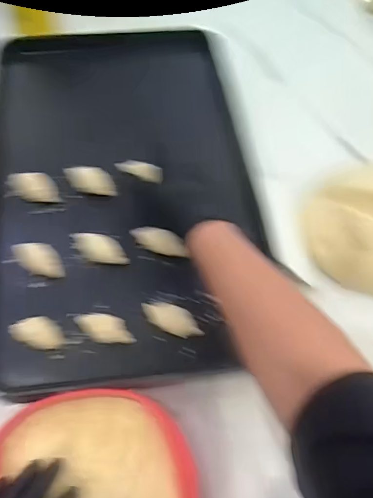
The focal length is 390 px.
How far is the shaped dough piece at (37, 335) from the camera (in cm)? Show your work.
Edges: (9, 333), (63, 333)
Real span ≈ 6.7 cm
Span in pixels = 63 − 9 = 54 px
Distance from the camera = focal length × real span ÷ span in pixels = 390 × 6.7 ÷ 54 = 48.4 cm
